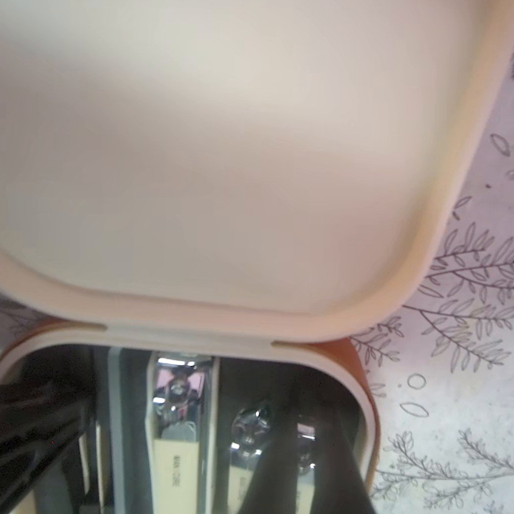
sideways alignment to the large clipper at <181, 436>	3.6 centimeters left.
